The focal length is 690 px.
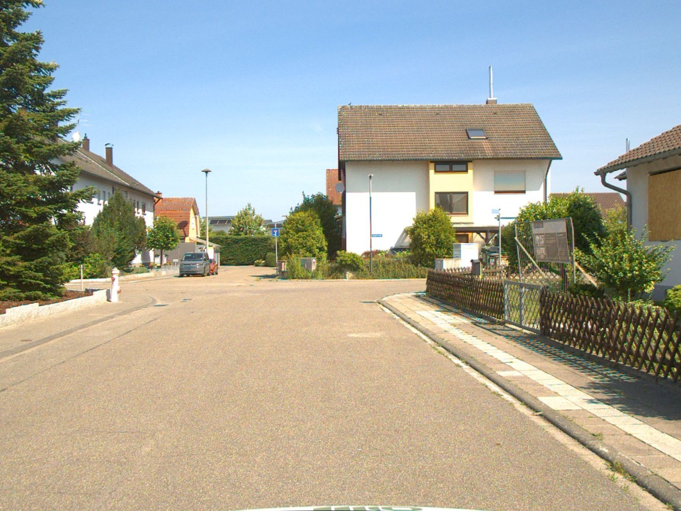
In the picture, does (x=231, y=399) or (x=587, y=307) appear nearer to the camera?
(x=231, y=399)

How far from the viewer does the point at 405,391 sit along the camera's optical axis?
729 centimetres

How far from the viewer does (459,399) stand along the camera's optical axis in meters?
6.97

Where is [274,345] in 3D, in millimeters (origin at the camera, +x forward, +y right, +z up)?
(10674, -1023, -1342)

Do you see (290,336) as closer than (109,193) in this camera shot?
Yes

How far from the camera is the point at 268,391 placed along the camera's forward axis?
725 cm

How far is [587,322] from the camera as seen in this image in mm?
9894

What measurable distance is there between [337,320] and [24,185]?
29.8 feet

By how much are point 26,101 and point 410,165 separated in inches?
1077

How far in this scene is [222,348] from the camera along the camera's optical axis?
10475 millimetres

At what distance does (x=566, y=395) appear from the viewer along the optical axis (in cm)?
715

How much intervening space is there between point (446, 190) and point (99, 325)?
3077cm

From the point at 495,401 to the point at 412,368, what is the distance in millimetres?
1943

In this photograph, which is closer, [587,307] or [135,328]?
[587,307]

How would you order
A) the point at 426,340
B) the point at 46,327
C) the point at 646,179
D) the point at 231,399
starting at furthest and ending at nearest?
the point at 646,179
the point at 46,327
the point at 426,340
the point at 231,399

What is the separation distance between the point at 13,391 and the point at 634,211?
52.2 ft

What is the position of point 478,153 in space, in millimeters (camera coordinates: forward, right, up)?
(42444, 8497, 5967)

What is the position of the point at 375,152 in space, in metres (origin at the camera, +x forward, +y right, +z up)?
(42.54, 2.16, 6.09)

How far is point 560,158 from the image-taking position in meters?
41.9

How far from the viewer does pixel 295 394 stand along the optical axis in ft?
23.4

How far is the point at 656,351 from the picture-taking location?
30.2 feet

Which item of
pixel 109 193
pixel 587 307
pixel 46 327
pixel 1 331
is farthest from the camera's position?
pixel 109 193

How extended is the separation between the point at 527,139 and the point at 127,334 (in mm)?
36131
